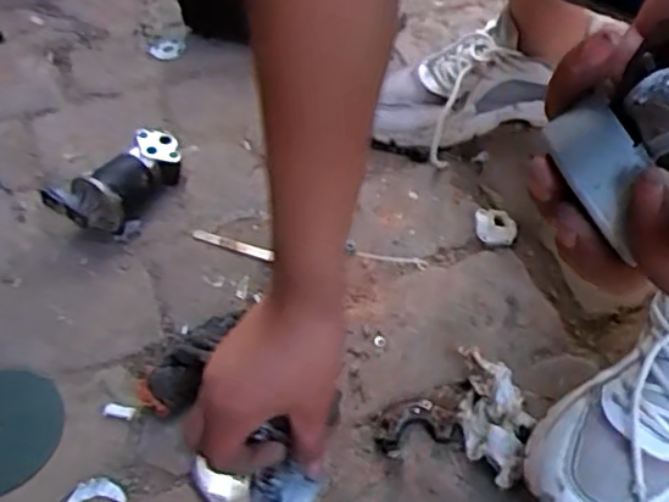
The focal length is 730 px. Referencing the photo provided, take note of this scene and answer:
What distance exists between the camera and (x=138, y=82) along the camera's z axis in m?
0.824

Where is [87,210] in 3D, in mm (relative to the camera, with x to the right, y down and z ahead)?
(-215, -35, 642)

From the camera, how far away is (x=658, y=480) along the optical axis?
446 mm

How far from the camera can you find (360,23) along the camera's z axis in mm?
352

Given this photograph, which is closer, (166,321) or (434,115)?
(166,321)

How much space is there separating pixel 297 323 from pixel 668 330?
0.249m

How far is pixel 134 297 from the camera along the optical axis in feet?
2.056

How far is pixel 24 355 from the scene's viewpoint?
0.592 m

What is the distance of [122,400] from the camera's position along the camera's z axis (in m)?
0.561

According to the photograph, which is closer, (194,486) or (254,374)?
(254,374)

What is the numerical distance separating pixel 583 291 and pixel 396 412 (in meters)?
0.201

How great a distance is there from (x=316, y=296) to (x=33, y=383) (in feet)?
0.953

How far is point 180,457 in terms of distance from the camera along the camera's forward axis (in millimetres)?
525

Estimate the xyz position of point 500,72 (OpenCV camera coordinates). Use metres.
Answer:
(0.157, -0.168, 0.687)

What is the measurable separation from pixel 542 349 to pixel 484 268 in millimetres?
91

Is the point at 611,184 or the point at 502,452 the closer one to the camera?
the point at 611,184

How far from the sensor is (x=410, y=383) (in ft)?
1.843

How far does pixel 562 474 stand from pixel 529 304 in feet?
0.607

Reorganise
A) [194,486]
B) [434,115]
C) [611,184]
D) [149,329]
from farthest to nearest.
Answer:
1. [434,115]
2. [149,329]
3. [194,486]
4. [611,184]

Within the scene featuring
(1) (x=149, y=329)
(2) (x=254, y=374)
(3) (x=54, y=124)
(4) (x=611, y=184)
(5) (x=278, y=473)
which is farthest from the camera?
(3) (x=54, y=124)

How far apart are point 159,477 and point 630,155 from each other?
0.428 metres

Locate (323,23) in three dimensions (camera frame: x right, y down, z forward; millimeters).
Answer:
(-5, -108, 348)

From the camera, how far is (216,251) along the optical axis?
65.5cm
